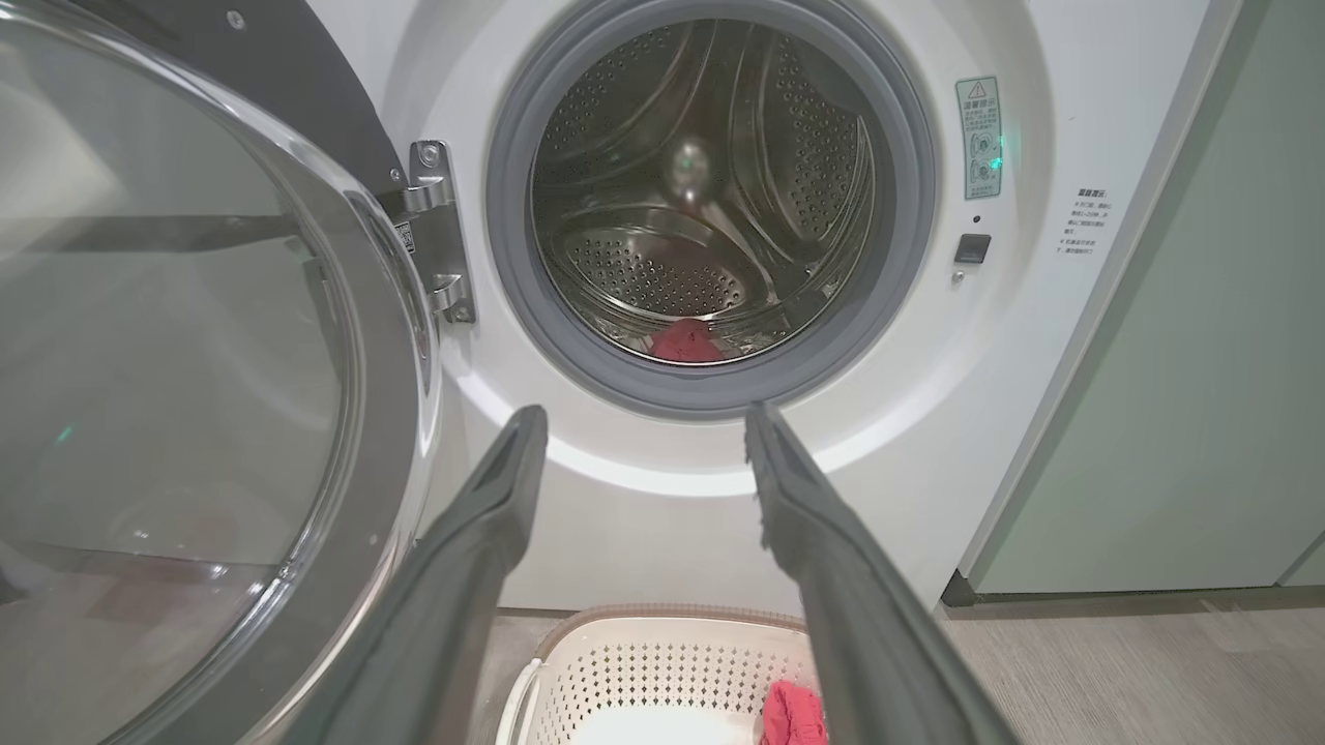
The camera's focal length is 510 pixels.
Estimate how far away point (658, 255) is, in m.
0.80
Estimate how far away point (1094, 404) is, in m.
0.44
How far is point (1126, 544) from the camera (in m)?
0.54
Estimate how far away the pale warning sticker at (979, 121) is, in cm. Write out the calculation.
Real span ≈ 8.2 cm
Endpoints: (976, 78), (986, 197)
Span in the image = √((986 − 976)² + (197 − 78)²) = 119 px
Depth = focal length × real span / span in the image = 510 × 8.2 / 119 = 35.1 cm
